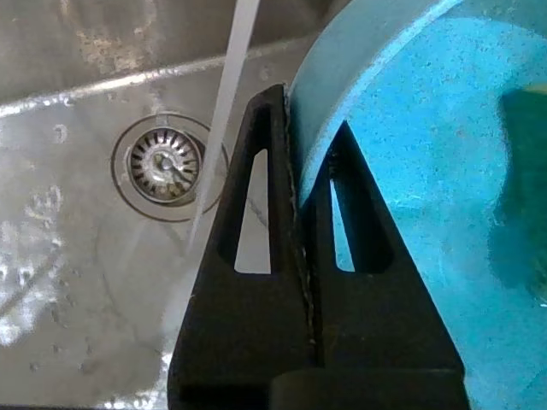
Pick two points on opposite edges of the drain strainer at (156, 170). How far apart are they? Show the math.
Real size ≈ 11.0 cm
Edge pixels: (146, 215), (169, 113)
Apparent size = √((169 - 146)² + (215 - 113)²) = 105 px
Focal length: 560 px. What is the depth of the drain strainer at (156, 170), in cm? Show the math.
Depth = focal length × real size / apparent size = 560 × 11.0 / 105 = 58.7 cm
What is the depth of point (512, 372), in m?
0.164
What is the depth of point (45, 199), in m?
0.526
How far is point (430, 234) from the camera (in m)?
0.189
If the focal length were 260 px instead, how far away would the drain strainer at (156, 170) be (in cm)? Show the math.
Depth = focal length × real size / apparent size = 260 × 11.0 / 105 = 27.2 cm
